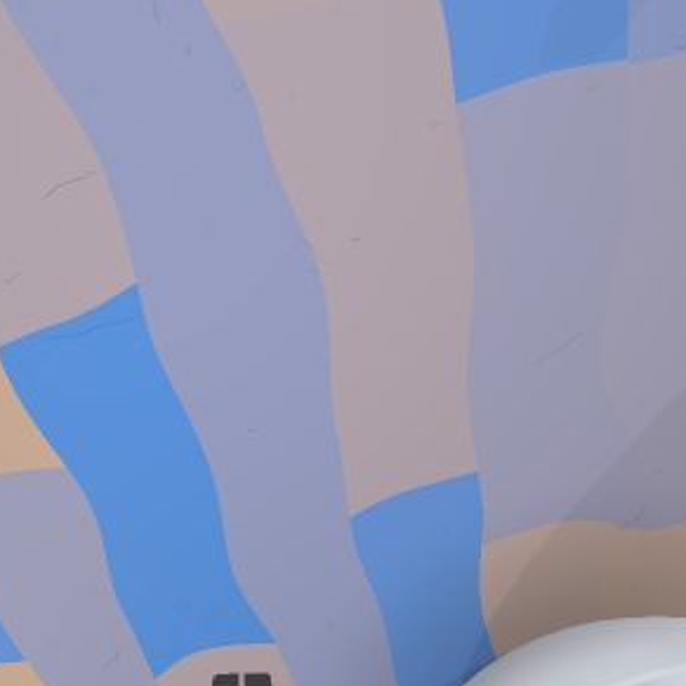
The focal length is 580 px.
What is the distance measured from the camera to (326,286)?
14.4cm

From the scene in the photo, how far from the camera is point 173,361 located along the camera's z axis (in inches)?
5.49

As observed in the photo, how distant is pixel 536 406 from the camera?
0.557 ft

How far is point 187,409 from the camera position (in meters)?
0.14

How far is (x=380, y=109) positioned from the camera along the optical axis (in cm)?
13.6

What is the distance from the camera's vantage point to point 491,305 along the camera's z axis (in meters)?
0.16

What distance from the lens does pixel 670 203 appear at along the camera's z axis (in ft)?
0.53

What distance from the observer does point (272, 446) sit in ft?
0.50

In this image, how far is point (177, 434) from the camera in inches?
5.72

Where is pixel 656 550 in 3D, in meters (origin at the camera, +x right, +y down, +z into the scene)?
(0.096, 0.068, 0.198)
